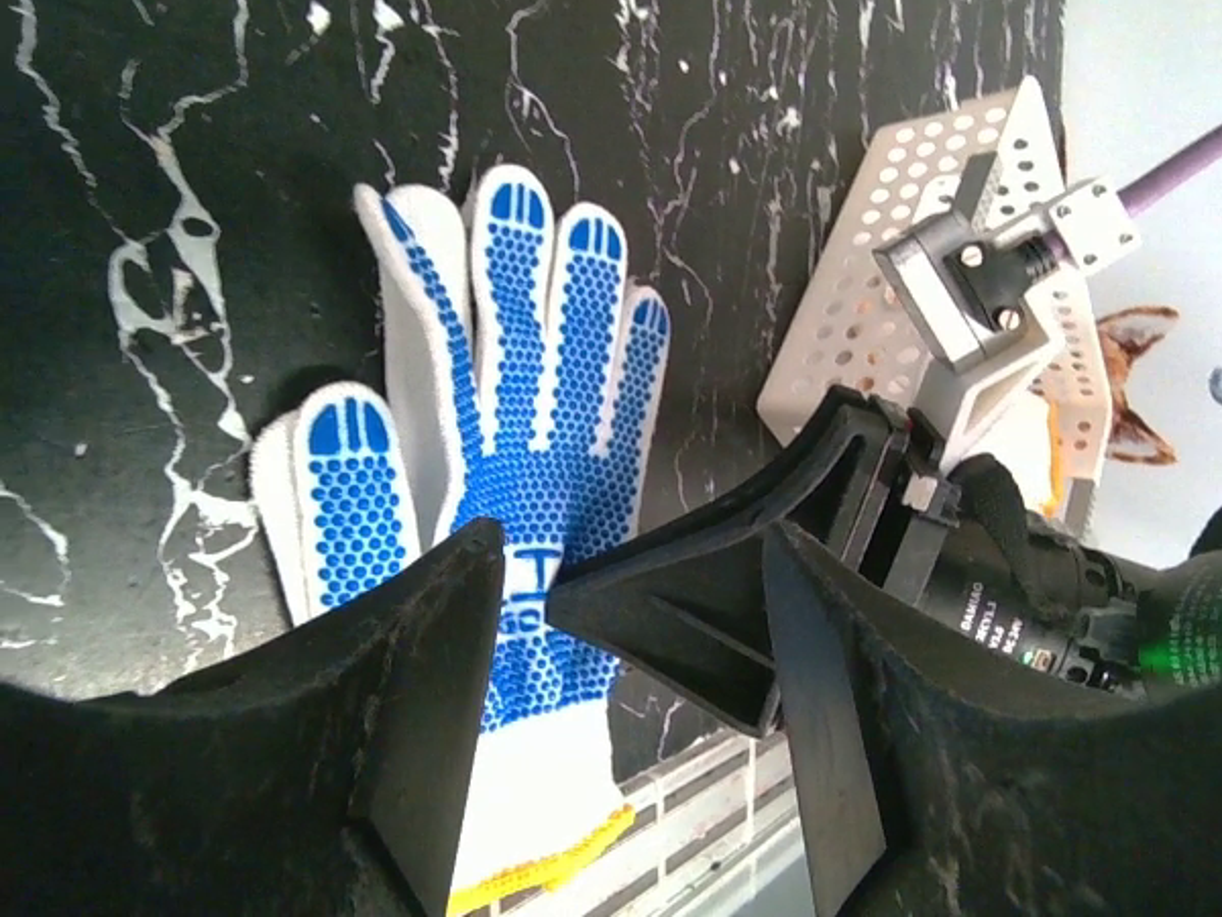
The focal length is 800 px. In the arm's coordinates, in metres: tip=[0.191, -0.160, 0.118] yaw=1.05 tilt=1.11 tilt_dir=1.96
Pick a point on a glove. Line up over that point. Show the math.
Glove: at (550, 759)
Spot straight below the gripper: (343, 483)
Offset right in the picture ≈ 0.061 m
Offset up in the picture ≈ -0.096 m
Picture right, in the arm's axes = (cos(yaw), sin(yaw)) = (cos(1.05), sin(1.05)) = (0.498, 0.867)
Picture up, in the arm's axes = (-sin(yaw), cos(yaw)) = (-0.867, 0.498)
Move = offset right × picture right + offset up × picture up = 0.061 × (0.498, 0.867) + (-0.096) × (-0.867, 0.498) = (0.114, 0.005) m
Goal = tip + move = (0.191, -0.160) + (0.114, 0.005) = (0.305, -0.155) m
Distance to move = √(0.114² + 0.005²) = 0.114 m
Lined up before the move (within 0.02 m)? 0.114 ≥ 0.02, so no
